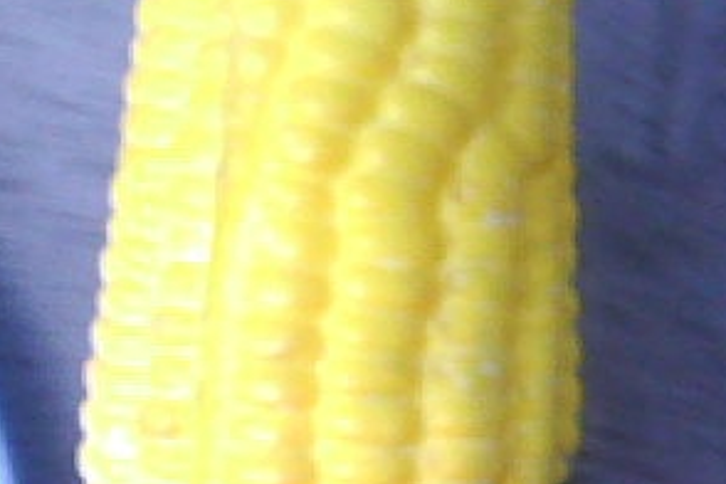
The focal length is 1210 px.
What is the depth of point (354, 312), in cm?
10.1
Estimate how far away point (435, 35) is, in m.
0.10
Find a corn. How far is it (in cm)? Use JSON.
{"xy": [334, 369], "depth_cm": 10.1}
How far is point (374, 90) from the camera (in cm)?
10.4
